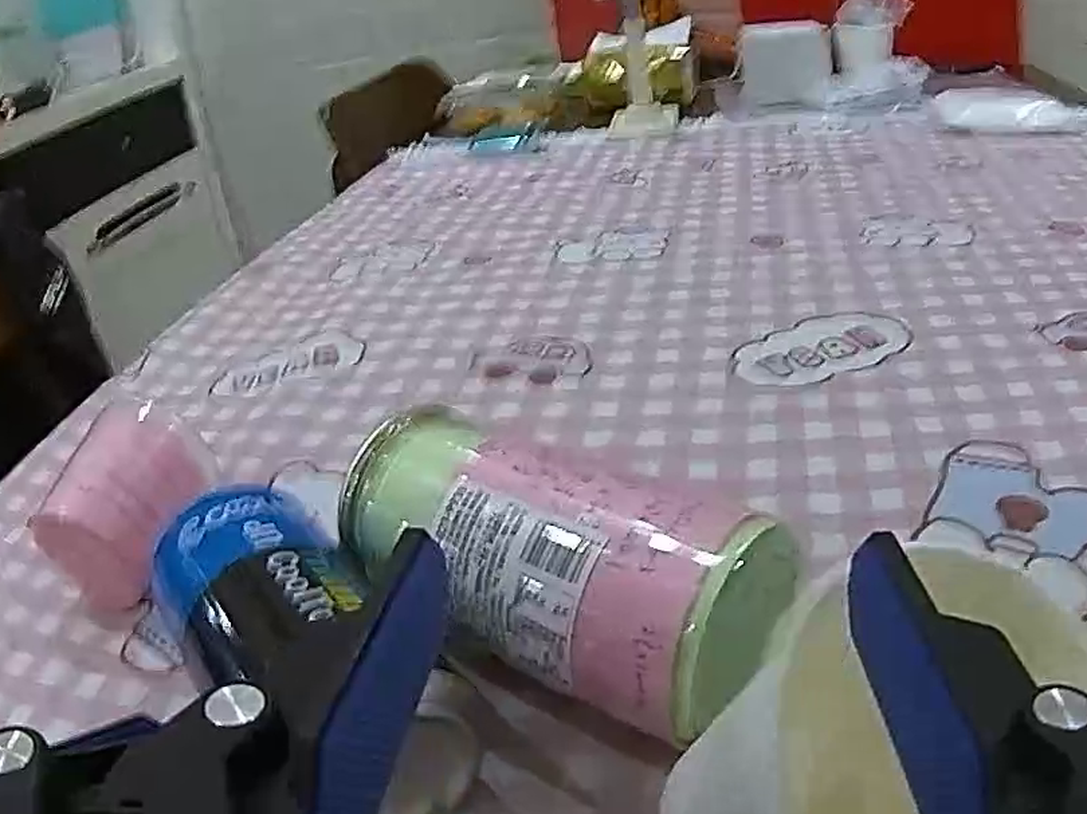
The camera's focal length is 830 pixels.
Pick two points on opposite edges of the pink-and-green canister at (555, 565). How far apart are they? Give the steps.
Physical size ≈ 5.8 cm
Edge pixels: (510, 662), (601, 470)
Size in the image = √((601 − 510)² + (662 − 470)²) = 212 px
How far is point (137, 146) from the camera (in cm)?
128.9
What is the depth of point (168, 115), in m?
1.365
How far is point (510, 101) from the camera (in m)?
0.964
